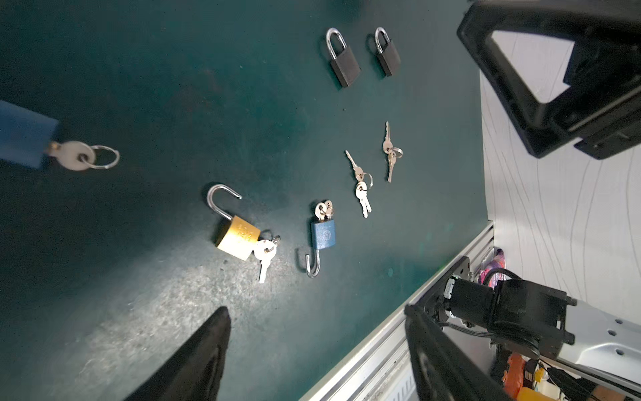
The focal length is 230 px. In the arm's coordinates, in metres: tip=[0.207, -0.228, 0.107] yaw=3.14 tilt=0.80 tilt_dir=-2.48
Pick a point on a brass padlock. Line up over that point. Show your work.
Brass padlock: at (237, 238)
Where the gripper would land: (230, 262)
Error right in the picture: about 0.002 m
Error up in the picture: about 0.019 m
Picture right, in the arm's axes = (cos(yaw), sin(yaw)) = (cos(3.14), sin(3.14)) = (-1.000, 0.002)
Picture up, in the arm's axes = (-sin(yaw), cos(yaw)) = (-0.002, -1.000)
Move = error right * picture right + error up * picture up = 0.002 * (-1.000, 0.002) + 0.019 * (-0.002, -1.000) = (-0.002, -0.019) m
Goal = tip + move = (0.207, -0.228) + (-0.002, -0.019) = (0.205, -0.247) m
Length of the move = sqrt((-0.002)^2 + (-0.019)^2) = 0.019 m
Lined up before the move (within 0.02 m)? 0.019 < 0.02, so yes
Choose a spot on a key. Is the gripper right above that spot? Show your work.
Key: at (264, 254)
Where the gripper would land: (230, 262)
Error right in the picture: about 0.027 m
Error up in the picture: about 0.002 m
Picture right, in the arm's axes = (cos(yaw), sin(yaw)) = (cos(3.14), sin(3.14)) = (-1.000, 0.002)
Picture up, in the arm's axes = (-sin(yaw), cos(yaw)) = (-0.002, -1.000)
Move = error right * picture right + error up * picture up = 0.027 * (-1.000, 0.002) + 0.002 * (-0.002, -1.000) = (-0.027, -0.002) m
Goal = tip + move = (0.207, -0.228) + (-0.027, -0.002) = (0.180, -0.230) m
Length of the move = sqrt((-0.027)^2 + (-0.002)^2) = 0.027 m
Lined up (within 0.02 m)? 0.027 >= 0.02, so no
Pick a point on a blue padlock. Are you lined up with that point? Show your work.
Blue padlock: at (323, 234)
Where the gripper would land: (230, 262)
Error right in the picture: about 0.085 m
Error up in the picture: about 0.011 m
Picture right, in the arm's axes = (cos(yaw), sin(yaw)) = (cos(3.14), sin(3.14)) = (-1.000, 0.002)
Picture up, in the arm's axes = (-sin(yaw), cos(yaw)) = (-0.002, -1.000)
Move = error right * picture right + error up * picture up = 0.085 * (-1.000, 0.002) + 0.011 * (-0.002, -1.000) = (-0.085, -0.011) m
Goal = tip + move = (0.207, -0.228) + (-0.085, -0.011) = (0.122, -0.239) m
Length of the move = sqrt((-0.085)^2 + (-0.011)^2) = 0.086 m
Lined up (within 0.02 m)? 0.086 >= 0.02, so no
